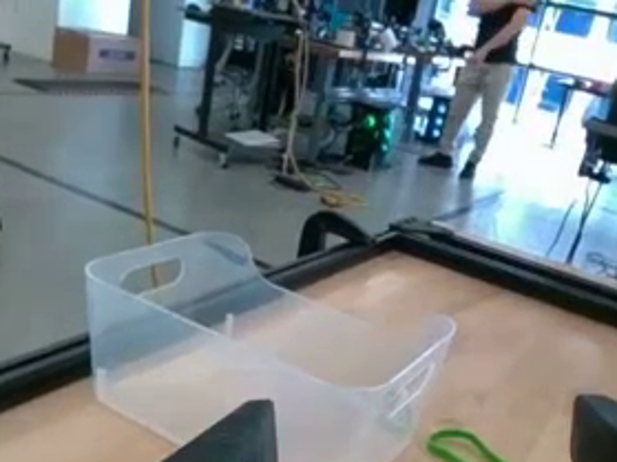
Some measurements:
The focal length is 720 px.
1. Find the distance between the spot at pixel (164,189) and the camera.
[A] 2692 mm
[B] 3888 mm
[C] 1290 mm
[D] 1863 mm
B
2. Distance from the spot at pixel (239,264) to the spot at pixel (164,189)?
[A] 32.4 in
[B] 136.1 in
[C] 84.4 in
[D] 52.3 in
B
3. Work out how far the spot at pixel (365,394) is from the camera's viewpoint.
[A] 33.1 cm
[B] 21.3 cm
A
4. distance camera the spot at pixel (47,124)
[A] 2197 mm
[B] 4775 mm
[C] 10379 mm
B
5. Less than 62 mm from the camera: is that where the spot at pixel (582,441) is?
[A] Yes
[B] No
B
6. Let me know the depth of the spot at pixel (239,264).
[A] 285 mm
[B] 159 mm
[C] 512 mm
C
